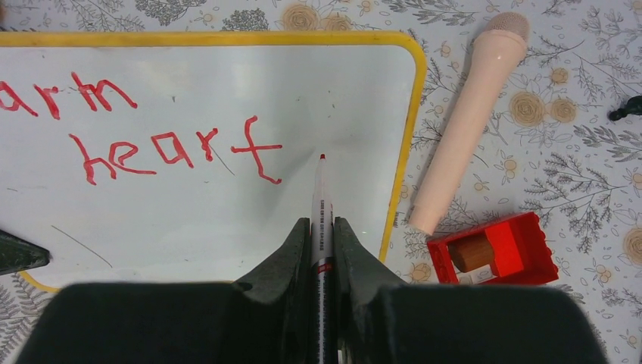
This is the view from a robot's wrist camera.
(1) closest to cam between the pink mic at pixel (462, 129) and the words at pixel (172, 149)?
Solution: The words is in front.
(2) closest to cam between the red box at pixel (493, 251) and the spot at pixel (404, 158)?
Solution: The spot at pixel (404, 158) is in front.
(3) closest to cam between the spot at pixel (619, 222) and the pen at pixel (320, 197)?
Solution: The pen at pixel (320, 197) is in front.
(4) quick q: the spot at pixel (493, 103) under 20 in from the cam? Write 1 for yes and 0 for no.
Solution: 1
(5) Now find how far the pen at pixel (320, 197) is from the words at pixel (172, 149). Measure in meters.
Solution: Roughly 0.112 m.
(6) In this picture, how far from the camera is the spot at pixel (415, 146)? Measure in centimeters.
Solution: Looks like 34.2 cm.
